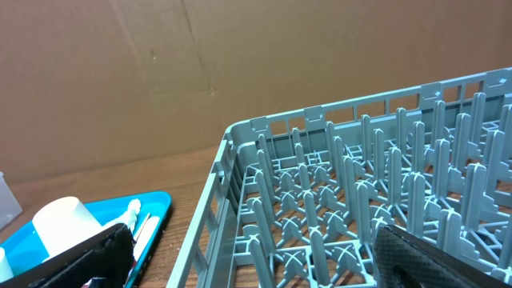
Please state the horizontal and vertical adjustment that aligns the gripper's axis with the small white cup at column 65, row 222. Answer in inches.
10.3 to the left and 6.9 down
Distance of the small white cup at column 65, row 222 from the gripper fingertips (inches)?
14.8
